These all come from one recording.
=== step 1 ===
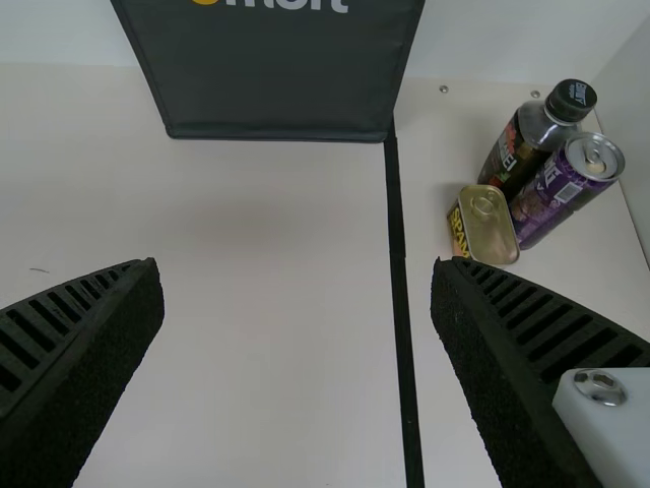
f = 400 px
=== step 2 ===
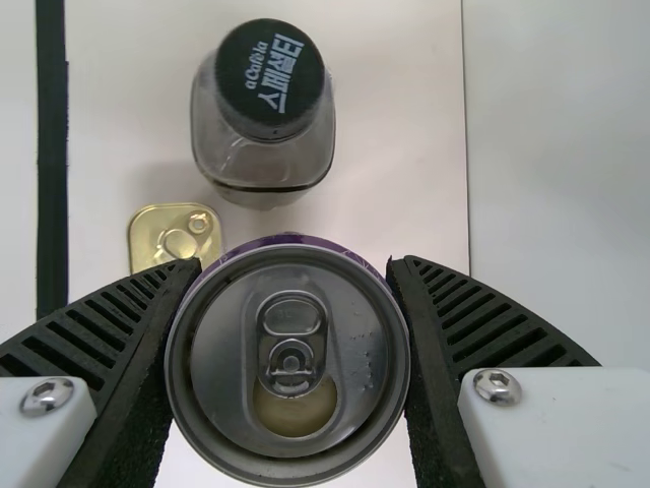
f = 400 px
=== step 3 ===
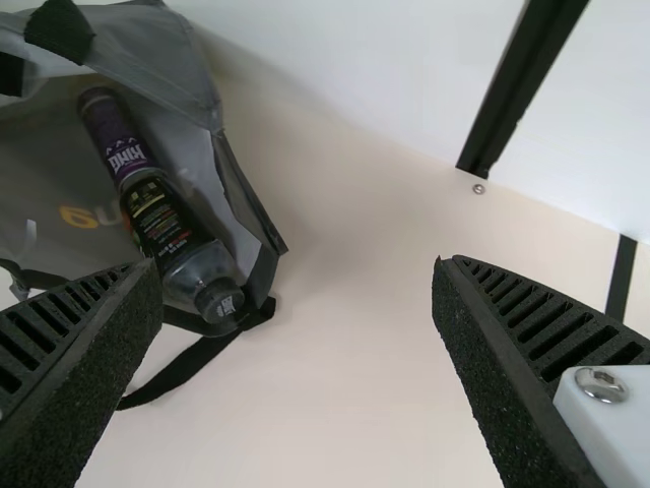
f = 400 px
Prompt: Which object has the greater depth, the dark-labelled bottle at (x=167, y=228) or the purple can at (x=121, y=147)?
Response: purple can

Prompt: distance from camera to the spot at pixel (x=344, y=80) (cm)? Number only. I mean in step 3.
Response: 46.6

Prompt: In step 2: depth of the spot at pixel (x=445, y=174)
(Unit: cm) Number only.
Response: 32.4

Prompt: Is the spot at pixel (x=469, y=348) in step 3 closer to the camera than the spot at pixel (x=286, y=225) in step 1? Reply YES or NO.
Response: YES

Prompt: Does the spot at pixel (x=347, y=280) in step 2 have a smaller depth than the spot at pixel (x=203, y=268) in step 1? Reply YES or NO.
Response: YES

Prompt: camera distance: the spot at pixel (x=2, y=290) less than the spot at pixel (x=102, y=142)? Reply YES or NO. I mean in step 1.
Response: YES

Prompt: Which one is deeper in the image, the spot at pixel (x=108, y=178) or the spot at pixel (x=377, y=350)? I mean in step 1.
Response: spot at pixel (x=108, y=178)

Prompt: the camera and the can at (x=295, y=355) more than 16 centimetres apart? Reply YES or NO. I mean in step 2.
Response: NO

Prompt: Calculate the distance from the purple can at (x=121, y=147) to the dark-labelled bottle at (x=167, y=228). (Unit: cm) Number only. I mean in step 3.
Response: 13.5

